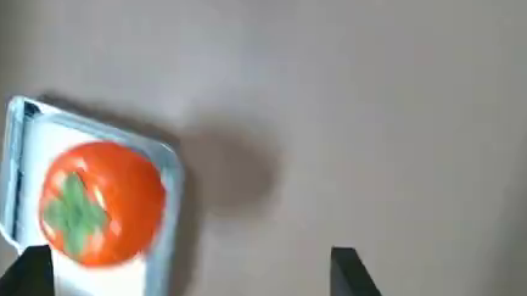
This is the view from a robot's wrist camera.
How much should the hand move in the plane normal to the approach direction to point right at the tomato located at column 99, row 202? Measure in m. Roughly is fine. 0.08 m to the left / 0.05 m down
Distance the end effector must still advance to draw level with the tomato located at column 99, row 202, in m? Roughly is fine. 0.17 m
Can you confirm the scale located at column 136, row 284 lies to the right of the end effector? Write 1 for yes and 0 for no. 0
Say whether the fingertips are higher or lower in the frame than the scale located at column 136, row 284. higher
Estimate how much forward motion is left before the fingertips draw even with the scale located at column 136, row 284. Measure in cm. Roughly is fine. 25 cm
